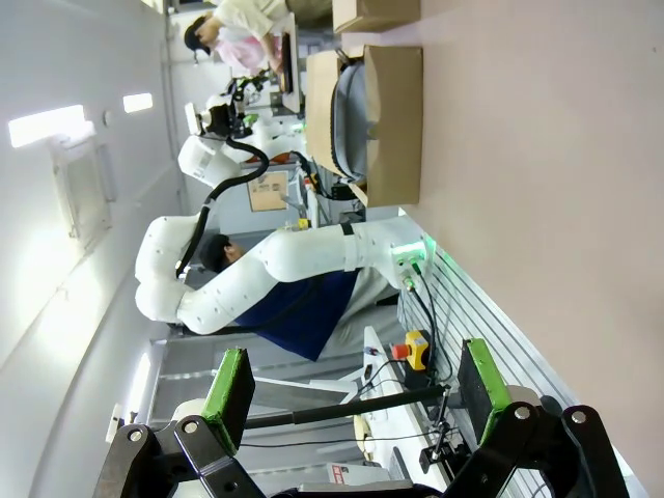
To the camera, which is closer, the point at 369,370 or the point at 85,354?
the point at 369,370

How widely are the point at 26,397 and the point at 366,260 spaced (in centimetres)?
199.6

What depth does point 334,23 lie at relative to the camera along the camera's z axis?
0.56 m

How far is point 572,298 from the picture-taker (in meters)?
0.27

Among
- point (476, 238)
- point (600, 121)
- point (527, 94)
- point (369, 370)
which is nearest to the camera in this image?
point (600, 121)

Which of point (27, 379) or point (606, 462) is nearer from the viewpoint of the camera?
point (606, 462)

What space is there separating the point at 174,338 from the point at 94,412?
186.0cm

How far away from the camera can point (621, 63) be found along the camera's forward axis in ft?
0.58

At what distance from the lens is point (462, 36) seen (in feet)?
1.20

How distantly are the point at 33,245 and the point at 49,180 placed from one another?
0.50 meters

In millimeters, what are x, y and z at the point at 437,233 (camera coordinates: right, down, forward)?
(153, -32, 531)

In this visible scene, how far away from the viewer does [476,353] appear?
11.9 centimetres

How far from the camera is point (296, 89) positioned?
80.82 inches

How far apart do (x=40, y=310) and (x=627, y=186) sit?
2.54m

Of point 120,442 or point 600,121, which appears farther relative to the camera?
point 600,121

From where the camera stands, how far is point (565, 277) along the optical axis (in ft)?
0.91

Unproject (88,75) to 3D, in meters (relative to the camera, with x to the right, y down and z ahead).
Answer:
(-2.125, -1.584, 2.553)

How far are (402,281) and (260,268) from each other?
34.4 cm

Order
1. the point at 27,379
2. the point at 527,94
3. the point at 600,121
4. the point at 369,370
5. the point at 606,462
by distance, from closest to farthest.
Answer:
1. the point at 606,462
2. the point at 600,121
3. the point at 527,94
4. the point at 369,370
5. the point at 27,379

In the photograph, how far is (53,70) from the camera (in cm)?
197.7

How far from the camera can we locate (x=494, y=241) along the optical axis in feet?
1.27

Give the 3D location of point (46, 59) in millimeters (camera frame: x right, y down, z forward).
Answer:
(-2020, -1391, 1854)

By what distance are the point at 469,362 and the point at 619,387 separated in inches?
8.11
